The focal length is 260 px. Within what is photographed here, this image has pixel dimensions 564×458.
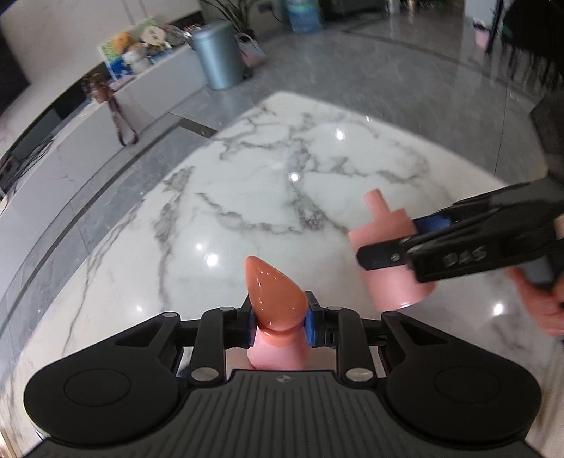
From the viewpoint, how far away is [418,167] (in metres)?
0.298

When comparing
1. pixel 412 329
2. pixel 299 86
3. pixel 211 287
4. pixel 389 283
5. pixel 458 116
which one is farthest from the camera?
pixel 299 86

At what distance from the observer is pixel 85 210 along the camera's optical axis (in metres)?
1.021

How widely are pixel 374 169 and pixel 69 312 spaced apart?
464 millimetres

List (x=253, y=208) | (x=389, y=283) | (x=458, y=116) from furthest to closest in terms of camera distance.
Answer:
(x=458, y=116) > (x=253, y=208) > (x=389, y=283)

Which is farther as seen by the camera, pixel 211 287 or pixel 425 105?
pixel 425 105

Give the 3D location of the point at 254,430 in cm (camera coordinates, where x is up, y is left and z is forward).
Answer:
(-3.9, 0.5, 4.1)

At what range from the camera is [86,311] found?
0.889ft

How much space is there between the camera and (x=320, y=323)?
104 mm

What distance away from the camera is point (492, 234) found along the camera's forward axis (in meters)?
0.095

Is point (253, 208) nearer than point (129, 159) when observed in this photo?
Yes

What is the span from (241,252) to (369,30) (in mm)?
2416

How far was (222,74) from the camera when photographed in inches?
49.68

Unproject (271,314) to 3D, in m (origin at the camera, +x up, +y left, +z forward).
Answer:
(-0.036, 0.005, 0.114)

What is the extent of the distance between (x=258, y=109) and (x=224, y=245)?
26.9 cm

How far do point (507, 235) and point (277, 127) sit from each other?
357 millimetres

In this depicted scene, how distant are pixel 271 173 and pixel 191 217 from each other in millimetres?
117

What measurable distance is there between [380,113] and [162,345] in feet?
3.821

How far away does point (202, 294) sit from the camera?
0.851 ft

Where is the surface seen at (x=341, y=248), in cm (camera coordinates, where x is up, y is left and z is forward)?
(-1.3, -6.0, 26.0)

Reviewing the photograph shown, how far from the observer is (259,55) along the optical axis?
1412mm

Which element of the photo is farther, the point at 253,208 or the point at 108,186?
the point at 108,186

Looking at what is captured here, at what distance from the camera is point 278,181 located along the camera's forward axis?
12.71 inches
